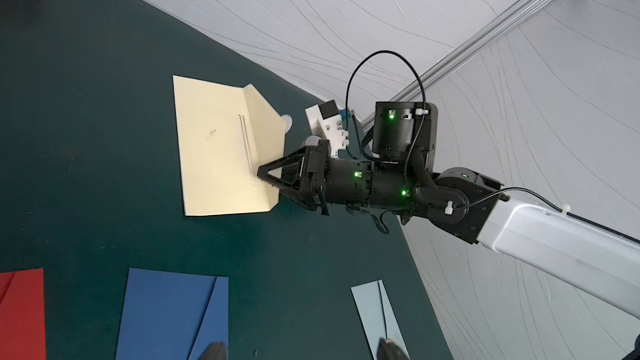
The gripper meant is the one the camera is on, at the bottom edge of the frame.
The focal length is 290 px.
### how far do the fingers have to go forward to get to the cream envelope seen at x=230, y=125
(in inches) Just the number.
15.9

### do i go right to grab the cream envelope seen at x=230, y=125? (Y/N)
N

